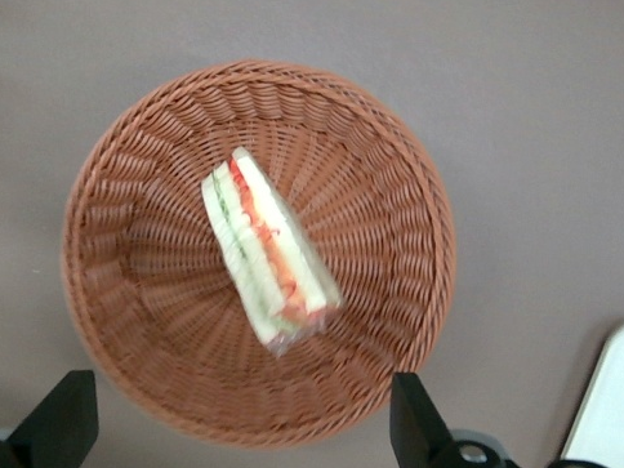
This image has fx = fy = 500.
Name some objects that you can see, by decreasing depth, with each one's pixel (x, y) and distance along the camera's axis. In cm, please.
- brown wicker basket: [152, 298], 41.8 cm
- wrapped sandwich: [288, 294], 30.4 cm

